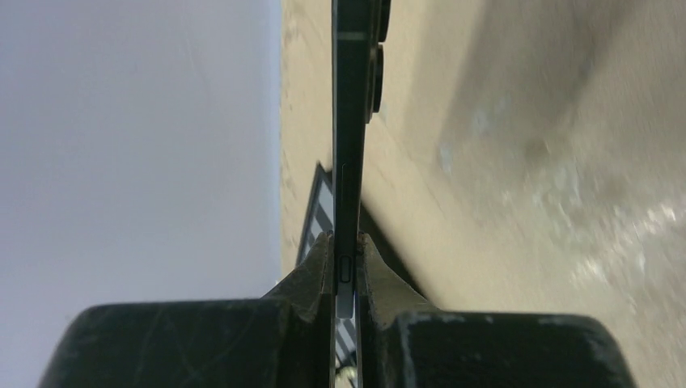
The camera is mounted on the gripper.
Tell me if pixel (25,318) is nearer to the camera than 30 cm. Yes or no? No.
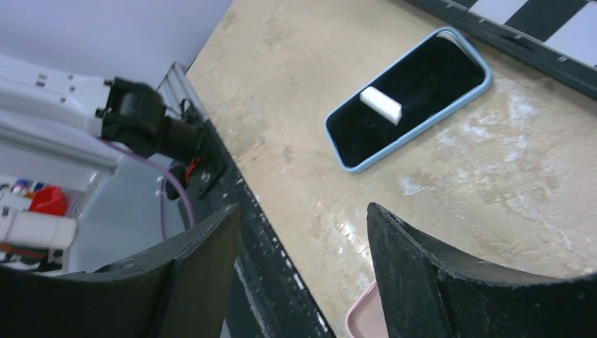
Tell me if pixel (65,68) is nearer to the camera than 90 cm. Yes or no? Yes.
